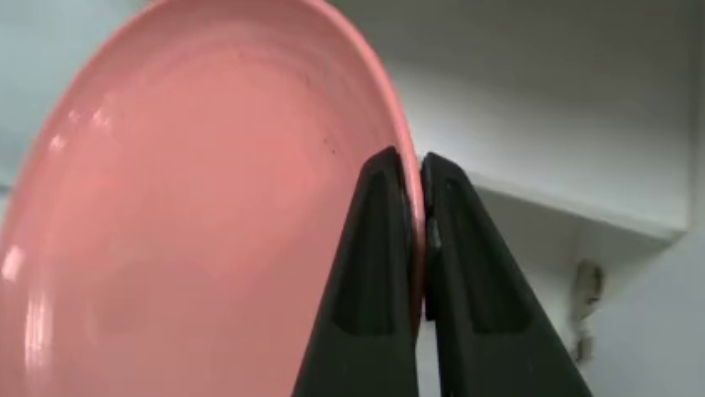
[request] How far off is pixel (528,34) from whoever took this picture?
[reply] 41.1 cm
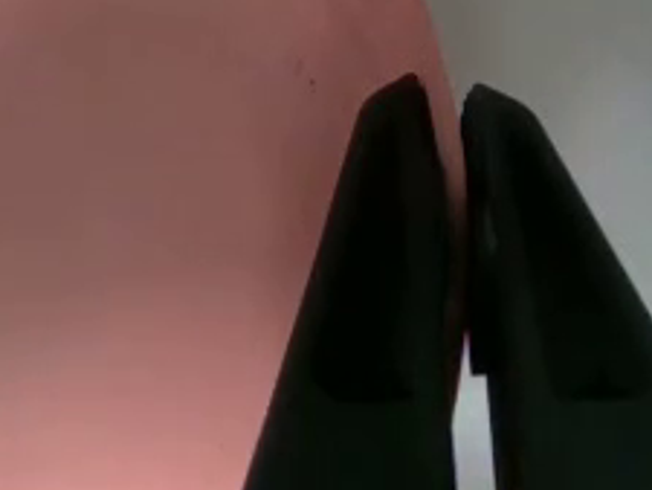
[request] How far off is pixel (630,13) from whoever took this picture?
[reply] 16.4 cm
